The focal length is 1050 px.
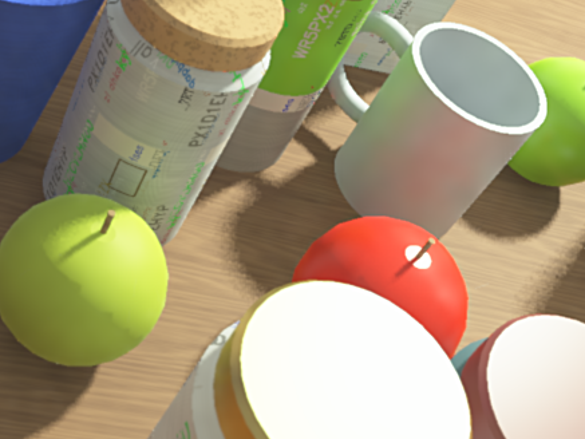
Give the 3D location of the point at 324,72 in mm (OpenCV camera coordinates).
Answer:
(13, -61, 446)

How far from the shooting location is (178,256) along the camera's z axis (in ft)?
1.42

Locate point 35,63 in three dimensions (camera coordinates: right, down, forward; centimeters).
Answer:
(-9.2, -5.6, 37.2)

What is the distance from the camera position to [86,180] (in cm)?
38.8

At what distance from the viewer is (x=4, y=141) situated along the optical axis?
40.8 cm

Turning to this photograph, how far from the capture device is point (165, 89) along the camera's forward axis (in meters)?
0.35

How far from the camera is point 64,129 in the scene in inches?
15.47

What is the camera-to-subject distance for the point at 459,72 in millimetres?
504

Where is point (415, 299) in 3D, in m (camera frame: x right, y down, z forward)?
(0.045, 0.029, 0.384)

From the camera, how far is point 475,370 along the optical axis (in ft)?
1.01

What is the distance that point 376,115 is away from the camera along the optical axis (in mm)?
477

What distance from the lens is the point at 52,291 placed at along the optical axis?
33.7 centimetres
